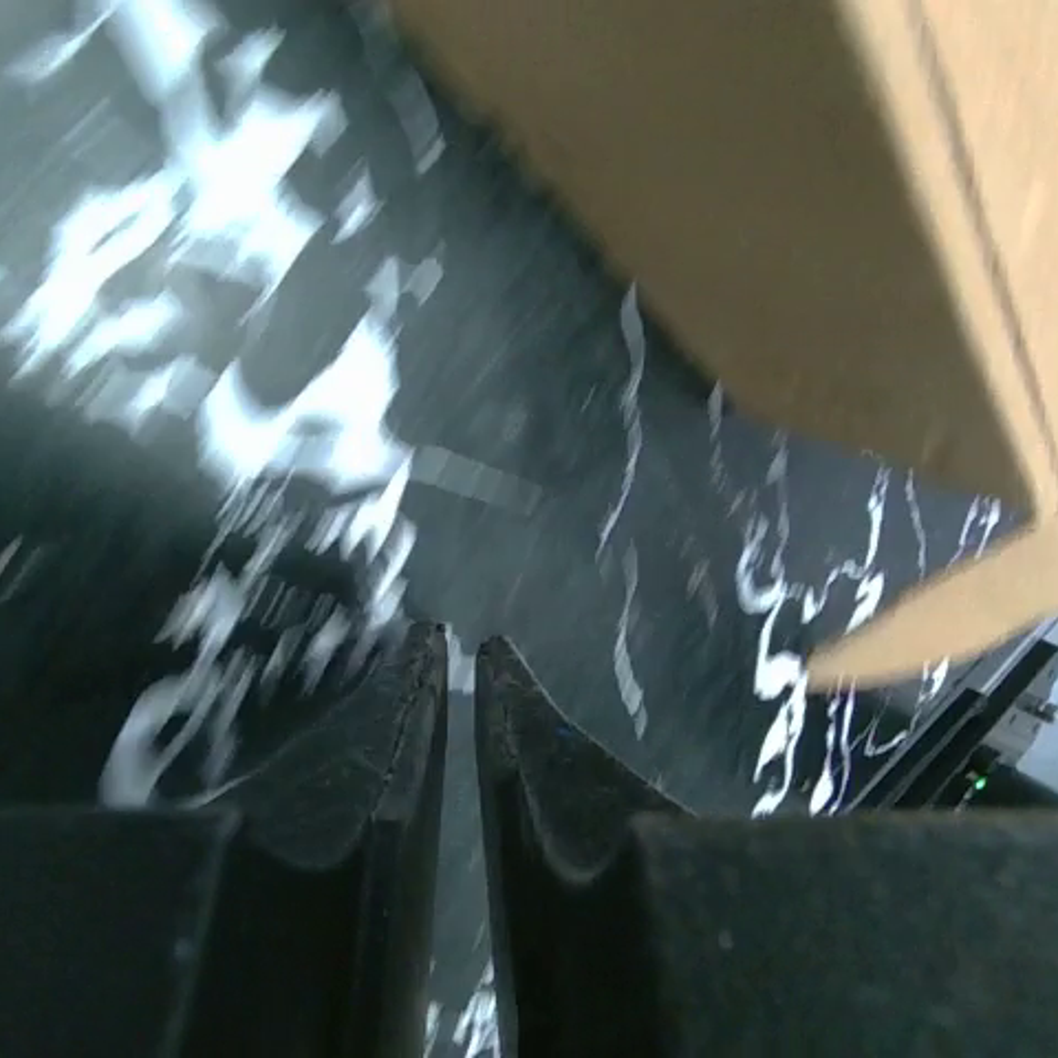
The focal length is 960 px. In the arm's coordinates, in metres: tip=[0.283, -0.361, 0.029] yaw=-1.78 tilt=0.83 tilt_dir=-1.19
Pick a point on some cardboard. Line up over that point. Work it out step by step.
Cardboard: pixel (933, 199)
Where the gripper would land: (430, 635)
Error right in the image ≈ 0.014 m
Error up in the image ≈ 0.072 m
Image right, in the arm's axes = (cos(yaw), sin(yaw)) = (cos(-1.78), sin(-1.78)) = (-0.208, -0.978)
Image up, in the arm's axes = (-sin(yaw), cos(yaw)) = (0.978, -0.208)
Move = error right × image right + error up × image up = 0.014 × (-0.208, -0.978) + 0.072 × (0.978, -0.208) = (0.068, -0.029) m
New position = tip + move = (0.283, -0.361) + (0.068, -0.029) = (0.351, -0.390) m
Distance to move = √(0.068² + (-0.029)²) = 0.074 m
Lined up already (within 0.02 m)? 0.074 ≥ 0.02, so no
